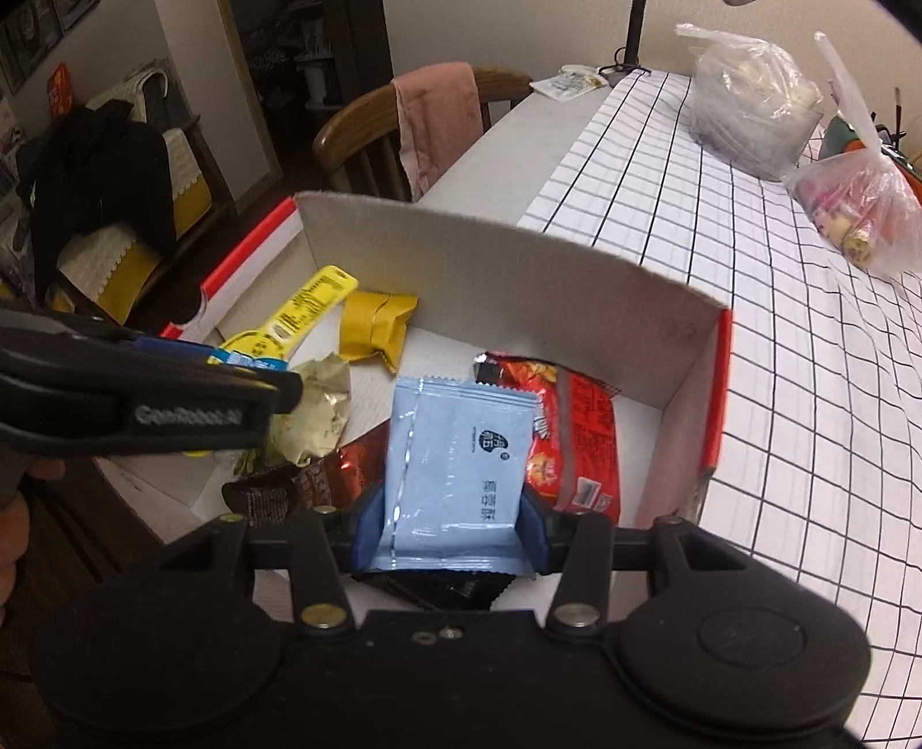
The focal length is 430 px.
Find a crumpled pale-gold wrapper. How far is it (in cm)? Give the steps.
Position in the image: (314, 415)
Endpoints: (281, 466), (344, 360)
Size in pixels = sqrt((344 - 281)^2 + (466 - 360)^2) = 123 px
Physical size: about 7.2 cm
Distance from the camera = focal length * physical size / size in pixels = 430 * 7.2 / 123 = 25.2 cm
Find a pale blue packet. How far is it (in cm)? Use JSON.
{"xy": [461, 467], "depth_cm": 13.8}
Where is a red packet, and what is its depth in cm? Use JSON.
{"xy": [577, 438], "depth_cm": 21.3}
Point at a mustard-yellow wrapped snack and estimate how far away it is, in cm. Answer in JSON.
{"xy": [378, 329], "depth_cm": 28.8}
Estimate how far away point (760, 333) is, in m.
0.30
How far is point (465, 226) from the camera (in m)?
0.23
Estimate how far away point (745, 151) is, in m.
0.43
